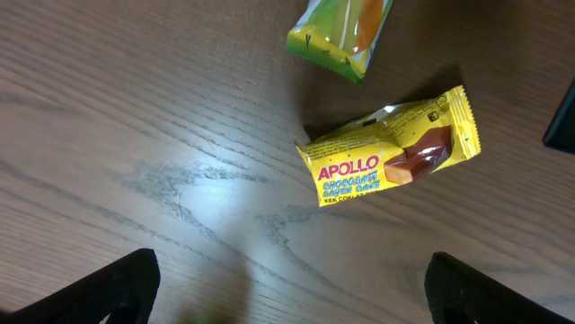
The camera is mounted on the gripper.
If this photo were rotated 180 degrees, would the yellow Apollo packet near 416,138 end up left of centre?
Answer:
Yes.
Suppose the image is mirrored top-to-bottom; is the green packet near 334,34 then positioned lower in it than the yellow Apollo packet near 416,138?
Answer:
Yes.
